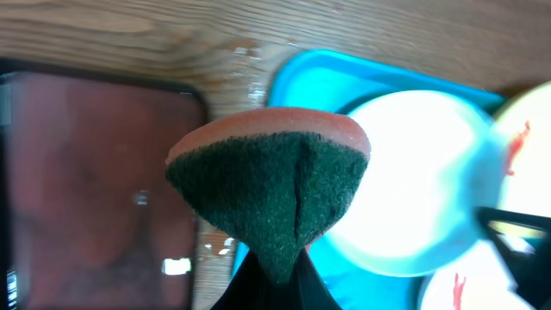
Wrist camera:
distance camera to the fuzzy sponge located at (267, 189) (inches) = 2.8
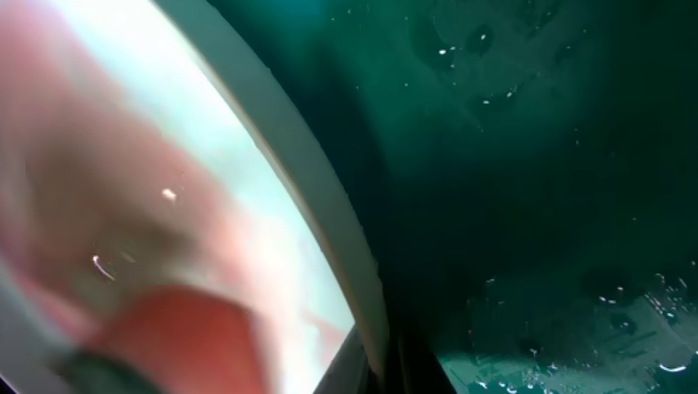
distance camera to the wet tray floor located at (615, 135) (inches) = 2.4
